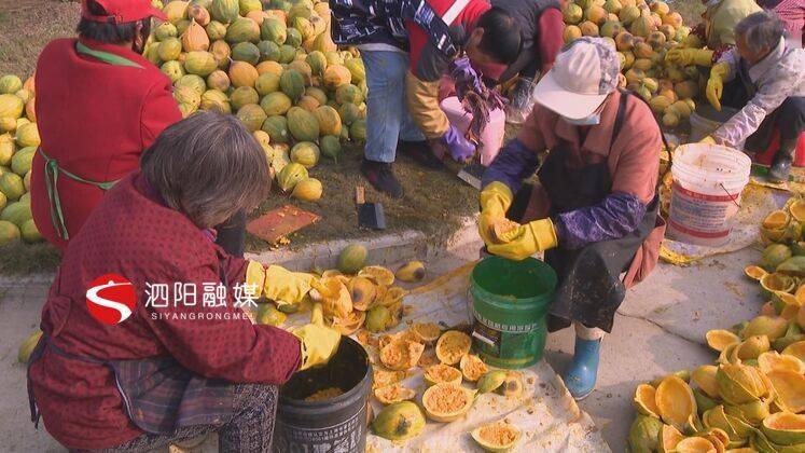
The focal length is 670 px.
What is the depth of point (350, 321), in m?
3.674
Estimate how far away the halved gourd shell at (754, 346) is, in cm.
338.1
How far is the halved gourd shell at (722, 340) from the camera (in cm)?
370.3
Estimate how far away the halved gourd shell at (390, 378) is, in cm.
342.0
